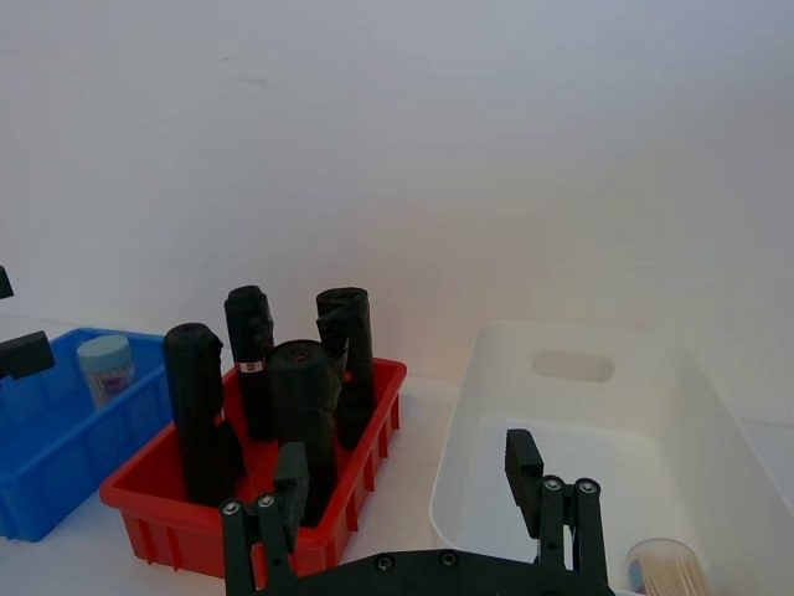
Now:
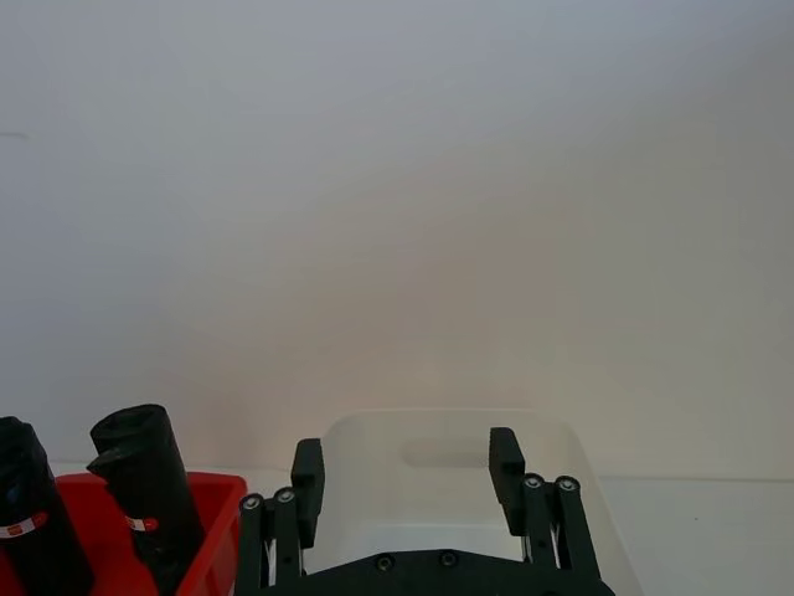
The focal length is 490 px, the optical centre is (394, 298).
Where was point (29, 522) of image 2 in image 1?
[259, 363]
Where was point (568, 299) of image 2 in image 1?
[695, 247]
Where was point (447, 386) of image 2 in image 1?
[572, 316]
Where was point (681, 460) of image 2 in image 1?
[784, 407]
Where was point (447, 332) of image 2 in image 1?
[580, 267]
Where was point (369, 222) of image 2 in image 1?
[527, 168]
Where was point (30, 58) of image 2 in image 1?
[278, 24]
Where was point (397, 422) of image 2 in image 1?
[532, 334]
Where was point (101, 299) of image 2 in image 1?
[295, 218]
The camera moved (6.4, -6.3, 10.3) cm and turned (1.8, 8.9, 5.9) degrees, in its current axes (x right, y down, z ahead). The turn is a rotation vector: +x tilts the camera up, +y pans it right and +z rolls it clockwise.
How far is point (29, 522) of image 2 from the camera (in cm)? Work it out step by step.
Same point in image 1: (259, 363)
Lens distortion: small
Corrected for the turn = (259, 363) rotated by (-1.8, -8.9, -5.9) degrees = (181, 401)
Shift in x = 181 - 29 = 152 px
Pixels from centre = 181 - 394 = -213 px
Depth = (focal length × move right - pixels from centre × move ahead) / shift = (490 × 6.4 - (-213) × 10.3) / 152 = (3136 - (-2193.9)) / 152 = 5329.9 / 152 = 35.1 cm
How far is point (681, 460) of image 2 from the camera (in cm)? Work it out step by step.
Same point in image 1: (784, 407)
Lens distortion: small
Corrected for the turn = (784, 407) rotated by (-1.8, -8.9, -5.9) degrees = (683, 378)
Shift in y = 378 - 460 = -82 px
Pixels from centre = 378 - 298 = 80 px
Depth = (focal length × move down - pixels from centre × move ahead) / shift = (490 × (-6.3) - 80 × 10.3) / (-82) = (-3087 - 824) / (-82) = -3911 / (-82) = 47.7 cm
